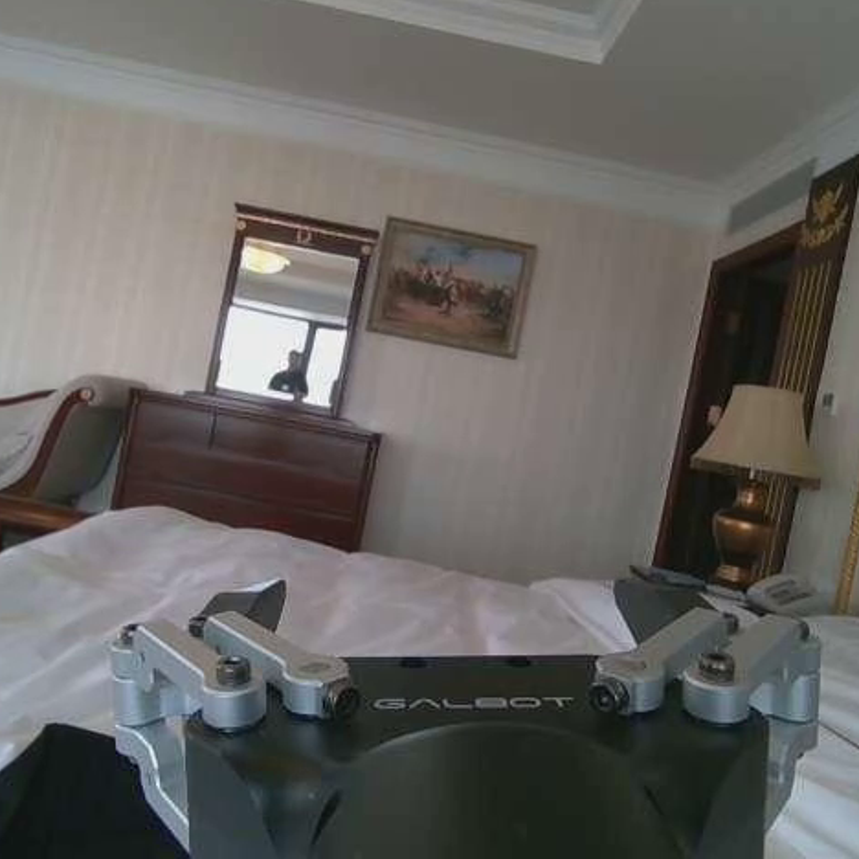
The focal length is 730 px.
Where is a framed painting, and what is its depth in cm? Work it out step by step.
Position in the image: (452, 289)
Opposite edges: (377, 273), (525, 301)
Size in pixels = √((525 - 377)² + (301 - 273)²) = 151 px
Actual size ≈ 77.8 cm
Depth = focal length × actual size / size in pixels = 730 × 77.8 / 151 = 376.1 cm
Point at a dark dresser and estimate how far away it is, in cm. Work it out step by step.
Position in the image: (245, 465)
Opposite edges: (125, 444), (370, 489)
Size in pixels = √((370 - 125)² + (489 - 444)²) = 249 px
Actual size ≈ 111.7 cm
Depth = focal length × actual size / size in pixels = 730 × 111.7 / 249 = 327.5 cm
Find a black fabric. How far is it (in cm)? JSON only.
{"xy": [65, 803], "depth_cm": 48.6}
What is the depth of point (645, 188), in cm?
377.9
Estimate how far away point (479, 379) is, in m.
3.764
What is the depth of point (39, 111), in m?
3.620
